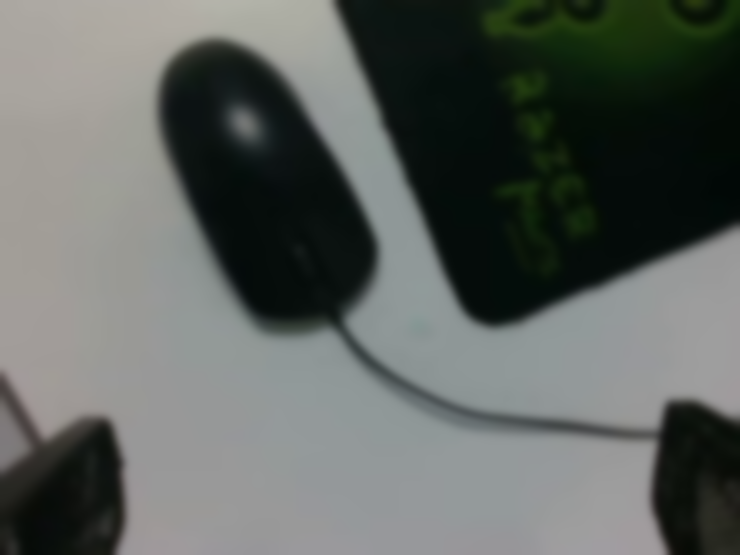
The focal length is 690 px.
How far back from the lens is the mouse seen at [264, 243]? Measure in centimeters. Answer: around 25.8 cm
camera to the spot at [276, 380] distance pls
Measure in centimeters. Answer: around 29.5 cm
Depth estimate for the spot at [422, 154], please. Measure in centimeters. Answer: around 29.3 cm
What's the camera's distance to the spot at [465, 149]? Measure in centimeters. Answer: around 29.4 cm
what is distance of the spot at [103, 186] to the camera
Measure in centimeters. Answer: around 28.1 cm
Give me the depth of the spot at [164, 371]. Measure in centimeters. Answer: around 29.0 cm
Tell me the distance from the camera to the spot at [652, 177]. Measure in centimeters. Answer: around 30.5 cm
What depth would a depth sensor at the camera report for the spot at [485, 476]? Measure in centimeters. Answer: around 30.7 cm
